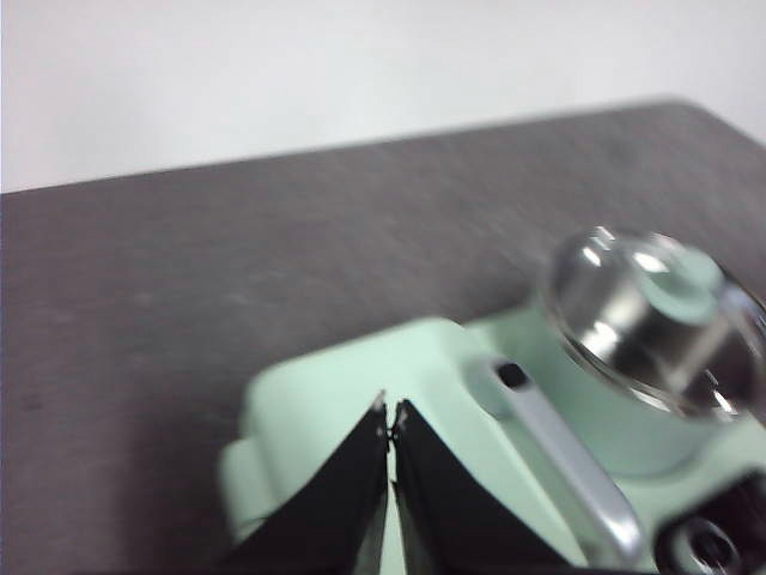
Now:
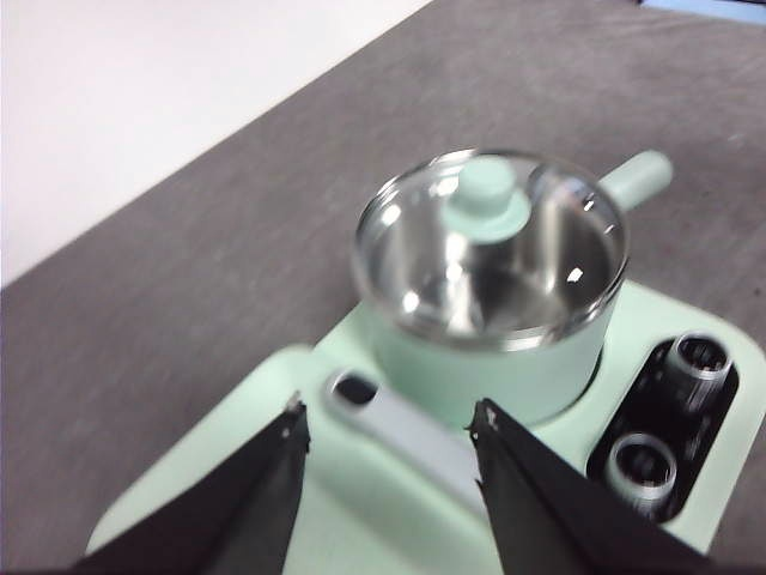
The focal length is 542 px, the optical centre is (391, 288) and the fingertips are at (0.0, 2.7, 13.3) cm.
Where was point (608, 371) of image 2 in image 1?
[707, 471]
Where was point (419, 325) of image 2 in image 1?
[583, 348]
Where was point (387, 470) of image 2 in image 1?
[503, 448]
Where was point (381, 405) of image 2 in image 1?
[527, 395]
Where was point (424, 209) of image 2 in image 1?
[610, 268]
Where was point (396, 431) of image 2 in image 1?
[535, 421]
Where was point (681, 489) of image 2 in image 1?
out of view
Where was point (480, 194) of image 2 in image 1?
[685, 276]
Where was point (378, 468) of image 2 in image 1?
[496, 443]
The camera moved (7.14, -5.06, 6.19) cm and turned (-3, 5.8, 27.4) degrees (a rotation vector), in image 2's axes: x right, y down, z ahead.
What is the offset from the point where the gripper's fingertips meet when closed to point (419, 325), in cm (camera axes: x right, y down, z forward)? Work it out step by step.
Match in image 1: (583, 348)
Lens distortion: small
Corrected for the turn = (583, 348) rotated by (3, -5.8, -27.4) degrees = (524, 240)
Disparity in x = 524 − 419 = 105 px
Pixels from centre = 524 − 391 = 133 px
Depth = (focal length × move right − pixels from centre × move ahead) ÷ disparity = (542 × 7.14 − 133 × 6.19) ÷ 105 = (3869.88 − 823.27) ÷ 105 = 3046.61 ÷ 105 = 29.0 cm
Right of the camera = (x − centre x) × depth ÷ focal length = (419 − 391) × 29.0 ÷ 542 = 1.5 cm
Down from the camera = (y − centre y) × depth ÷ focal length = (325 − 288) × 29.0 ÷ 542 = 2.0 cm
Offset = (right, down, depth) − fingertips = (1.5, 2.0, 29.0) − (0.0, 2.7, 13.3) = (1.5, -0.7, 15.7) cm
Between the fingers? no
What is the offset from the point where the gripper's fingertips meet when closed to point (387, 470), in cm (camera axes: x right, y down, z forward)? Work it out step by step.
Match in image 1: (503, 448)
Lens distortion: small
Corrected for the turn = (503, 448) rotated by (3, -5.8, -27.4) degrees = (500, 361)
Disparity in x = 500 − 387 = 113 px
Pixels from centre = 500 − 391 = 109 px
Depth = (focal length × move right − pixels from centre × move ahead) ÷ disparity = (542 × 7.14 − 109 × 6.19) ÷ 113 = (3869.88 − 674.71) ÷ 113 = 3195.17 ÷ 113 = 28.3 cm
Right of the camera = (x − centre x) × depth ÷ focal length = (387 − 391) × 28.3 ÷ 542 = -0.2 cm
Down from the camera = (y − centre y) × depth ÷ focal length = (470 − 288) × 28.3 ÷ 542 = 9.5 cm
Offset = (right, down, depth) − fingertips = (-0.2, 9.5, 28.3) − (0.0, 2.7, 13.3) = (-0.2, 6.8, 15.0) cm
Between the fingers? no
